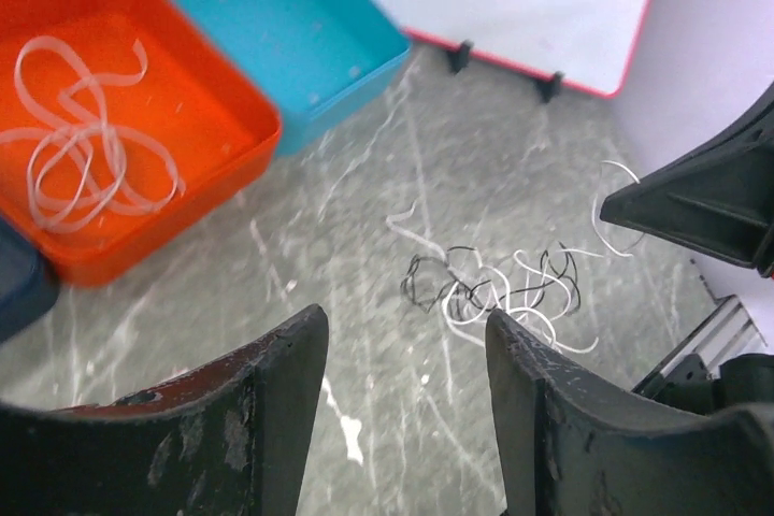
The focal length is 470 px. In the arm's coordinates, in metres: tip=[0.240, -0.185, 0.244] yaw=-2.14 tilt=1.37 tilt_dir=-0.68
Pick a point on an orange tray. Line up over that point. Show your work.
Orange tray: pixel (192, 104)
Spot straight below the gripper: (254, 408)
Offset right in the image ≈ -0.093 m
Offset up in the image ≈ 0.240 m
Image right, in the arm's axes = (cos(yaw), sin(yaw)) = (cos(-2.14), sin(-2.14)) = (-0.539, -0.842)
Image up, in the arm's axes = (-sin(yaw), cos(yaw)) = (0.842, -0.539)
Move = offset right × image right + offset up × image up = -0.093 × (-0.539, -0.842) + 0.240 × (0.842, -0.539) = (0.252, -0.051) m
Target = tip + move = (0.240, -0.185) + (0.252, -0.051) = (0.492, -0.236) m
Length of the move = √(0.252² + (-0.051)²) = 0.257 m
Lined up to begin with (within 0.02 m)? 0.257 ≥ 0.02, so no
